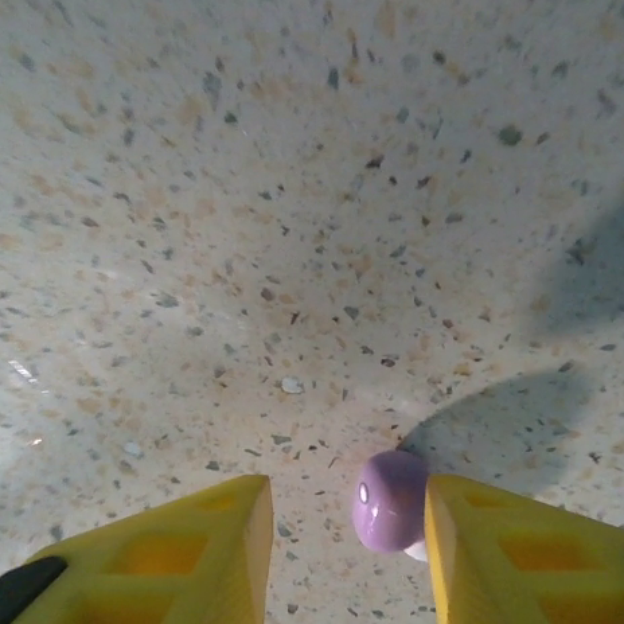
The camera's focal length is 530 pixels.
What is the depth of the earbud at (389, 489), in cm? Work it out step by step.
True span ≈ 2.0 cm
Edge pixels: (389, 551), (390, 450)
Apparent span = sqrt((390 - 389)^2 + (551 - 450)^2) = 101 px
Depth = focal length * true span / apparent span = 530 * 2.0 / 101 = 10.5 cm
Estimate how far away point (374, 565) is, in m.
0.123
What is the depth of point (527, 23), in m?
0.081
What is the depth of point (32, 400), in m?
0.116
